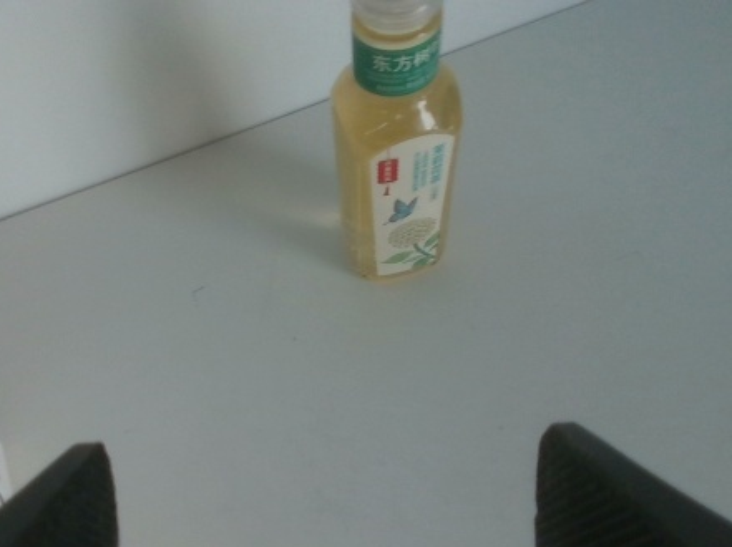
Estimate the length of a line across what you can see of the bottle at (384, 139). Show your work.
Real size ≈ 6.1 cm
Edges: (336, 139), (458, 139)
Size in the image = 458 - 336 = 122 px
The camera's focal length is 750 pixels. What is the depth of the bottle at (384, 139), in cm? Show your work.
Depth = focal length · real size / size in the image = 750 · 6.1 / 122 = 37.5 cm
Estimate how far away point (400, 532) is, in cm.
39.4
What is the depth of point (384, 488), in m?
0.408
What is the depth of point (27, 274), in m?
0.514
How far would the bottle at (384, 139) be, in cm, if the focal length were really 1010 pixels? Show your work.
Depth = focal length · real size / size in the image = 1010 · 6.1 / 122 = 50.5 cm
